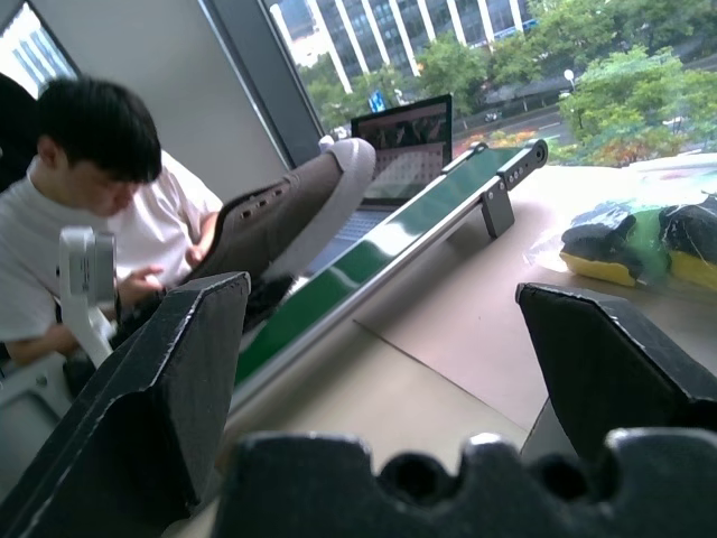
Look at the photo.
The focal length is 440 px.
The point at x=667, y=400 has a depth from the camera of 6.1 centimeters.
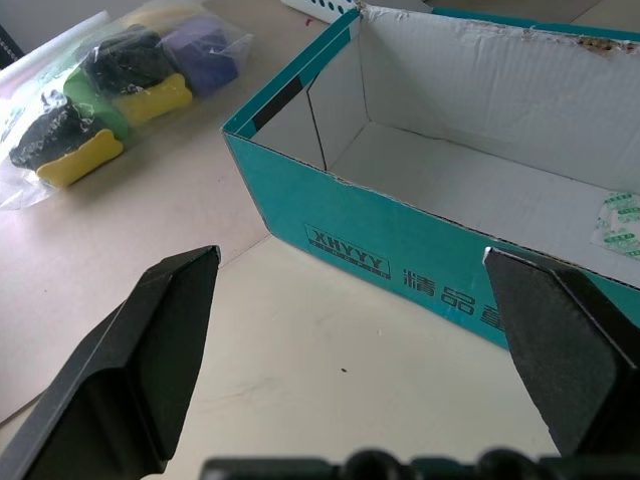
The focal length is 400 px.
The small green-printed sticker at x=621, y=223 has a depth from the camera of 23.7 centimeters.
